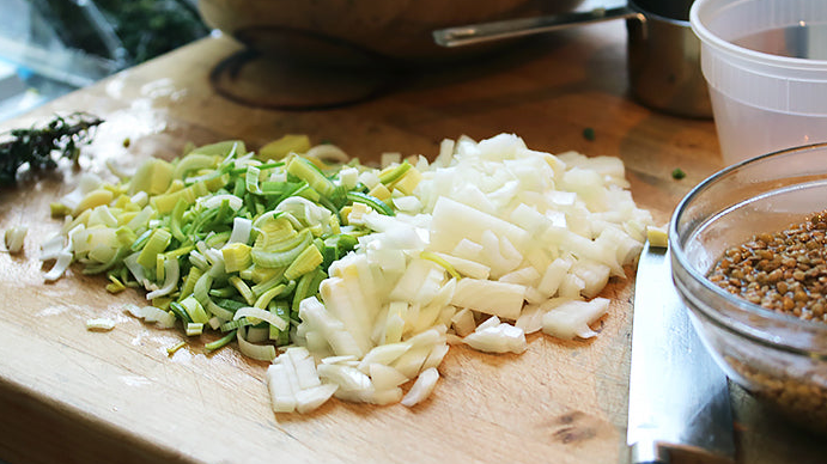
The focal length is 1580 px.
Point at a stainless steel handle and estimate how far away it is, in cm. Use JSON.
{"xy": [527, 25], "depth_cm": 74.4}
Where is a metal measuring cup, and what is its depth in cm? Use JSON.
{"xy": [646, 32], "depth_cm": 74.1}
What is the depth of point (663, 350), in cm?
58.3
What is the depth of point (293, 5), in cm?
74.3
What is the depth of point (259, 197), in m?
0.665
